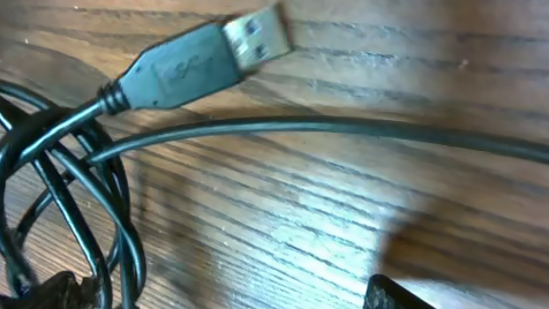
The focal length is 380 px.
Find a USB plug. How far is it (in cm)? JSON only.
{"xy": [197, 59], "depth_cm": 9.3}
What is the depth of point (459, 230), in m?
0.089
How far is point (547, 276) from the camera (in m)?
0.084
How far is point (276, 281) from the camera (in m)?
0.120
